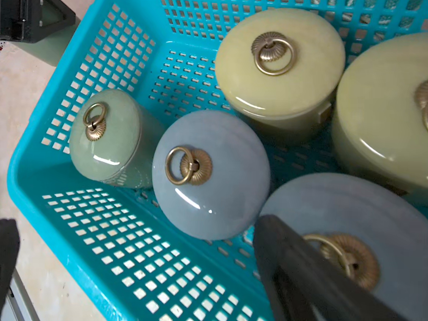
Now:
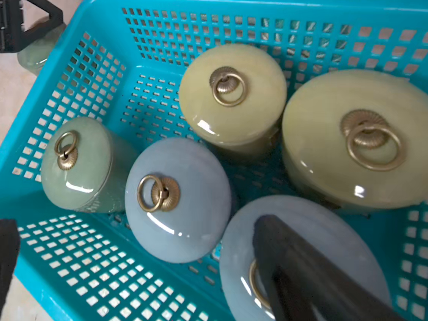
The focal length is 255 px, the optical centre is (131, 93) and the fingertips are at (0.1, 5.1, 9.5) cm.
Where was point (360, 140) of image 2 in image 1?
out of view
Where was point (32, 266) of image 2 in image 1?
[59, 232]
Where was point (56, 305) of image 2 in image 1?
[81, 271]
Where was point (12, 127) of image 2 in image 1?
[41, 99]
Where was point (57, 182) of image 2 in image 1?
[84, 154]
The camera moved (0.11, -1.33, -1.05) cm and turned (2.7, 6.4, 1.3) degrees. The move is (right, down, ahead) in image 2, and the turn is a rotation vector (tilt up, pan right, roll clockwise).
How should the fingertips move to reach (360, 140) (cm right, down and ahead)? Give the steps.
Same point in image 1: out of view, so can't triangulate
Estimated depth ~ 14.2 cm
Right of the camera = (x - centre x) * depth / focal length = (360 - 131) * 14.2 / 255 = 12.8 cm
Down from the camera = (y - centre y) * depth / focal length = (140 - 93) * 14.2 / 255 = 2.6 cm
From the fingertips = (right, down, depth) - fingertips = (12.8, 2.6, 14.2) - (0.1, 5.1, 9.5) = (12.7, -2.5, 4.7) cm
Between the fingers? no
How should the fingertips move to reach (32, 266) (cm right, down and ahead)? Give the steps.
Same point in image 1: (59, 232)
Lens distortion: small, but non-square pixels can throw off triangulation
Estimated depth ~ 19.5 cm
Right of the camera ~ -7.6 cm
Down from the camera ~ 12.4 cm
From the fingertips = (right, down, depth) - fingertips = (-7.6, 12.4, 19.5) - (0.1, 5.1, 9.5) = (-7.7, 7.3, 10.0) cm
Between the fingers? no
